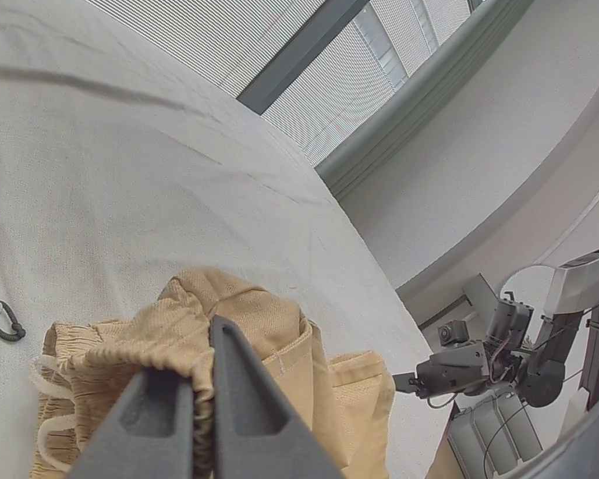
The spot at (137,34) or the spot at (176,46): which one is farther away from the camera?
the spot at (176,46)
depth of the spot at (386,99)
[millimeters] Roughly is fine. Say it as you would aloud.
one thousand eight hundred eighty-three millimetres
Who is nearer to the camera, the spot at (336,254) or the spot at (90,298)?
the spot at (90,298)
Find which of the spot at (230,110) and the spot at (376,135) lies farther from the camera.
the spot at (376,135)
